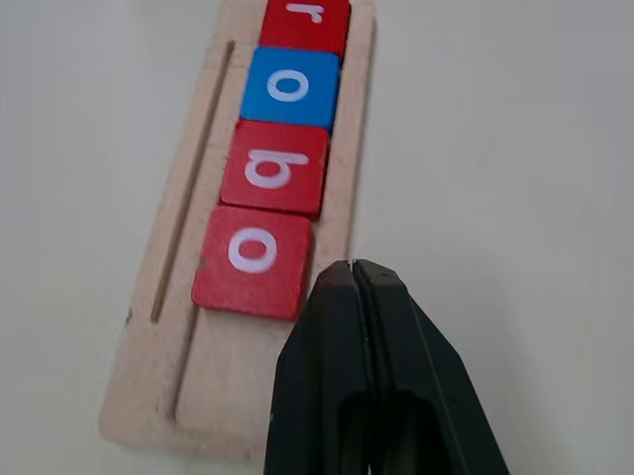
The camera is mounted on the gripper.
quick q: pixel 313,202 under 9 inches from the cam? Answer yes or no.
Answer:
yes
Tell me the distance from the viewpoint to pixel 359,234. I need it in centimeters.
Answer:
around 13.1 centimeters
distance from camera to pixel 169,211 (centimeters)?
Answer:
around 13.0 centimeters
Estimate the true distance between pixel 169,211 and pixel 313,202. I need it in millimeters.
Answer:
around 48 millimeters
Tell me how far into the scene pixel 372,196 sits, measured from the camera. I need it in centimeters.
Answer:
around 13.7 centimeters
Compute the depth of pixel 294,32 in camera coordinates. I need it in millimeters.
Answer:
around 155 millimeters
